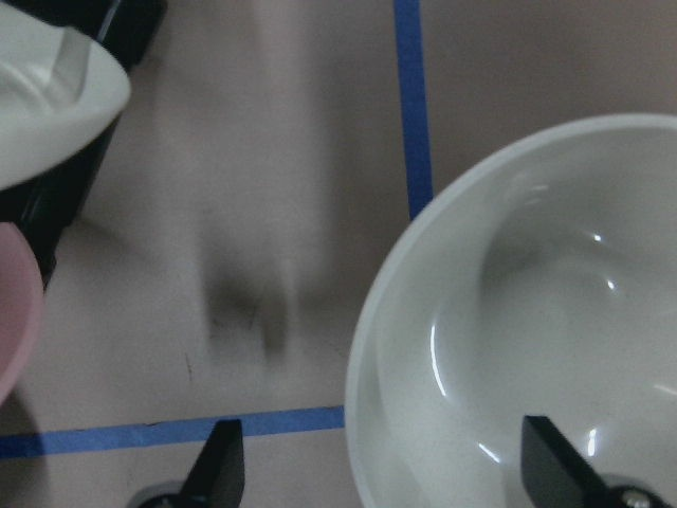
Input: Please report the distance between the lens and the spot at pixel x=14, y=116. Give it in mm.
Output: 136
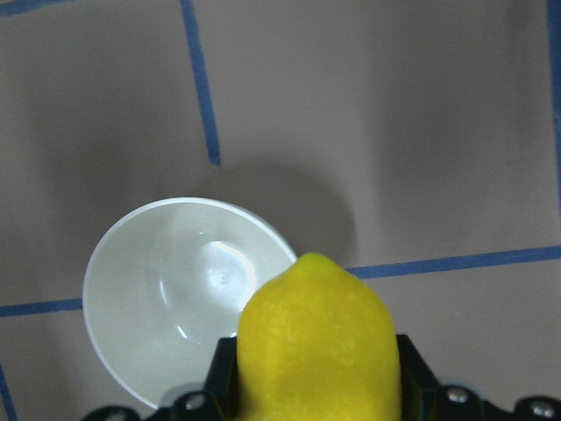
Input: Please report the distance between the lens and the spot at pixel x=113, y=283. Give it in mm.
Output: 285
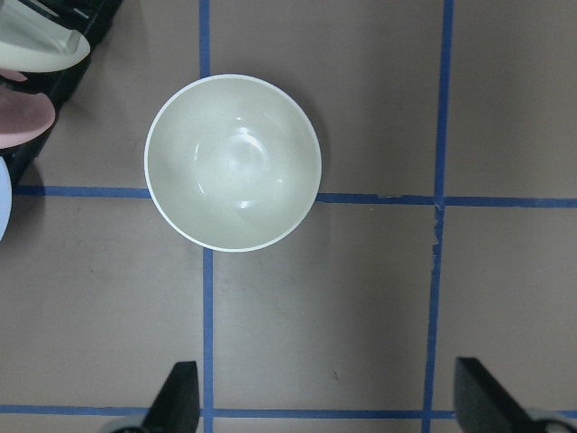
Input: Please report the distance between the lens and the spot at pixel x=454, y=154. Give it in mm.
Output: 430
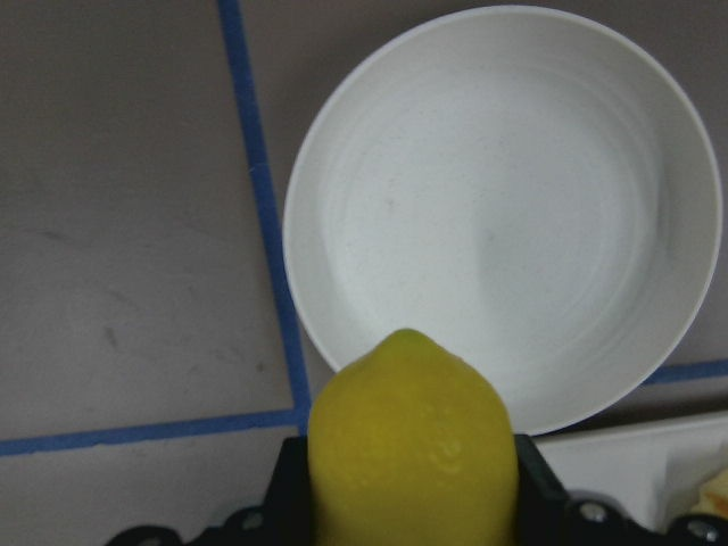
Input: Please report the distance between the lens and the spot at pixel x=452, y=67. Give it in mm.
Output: 239
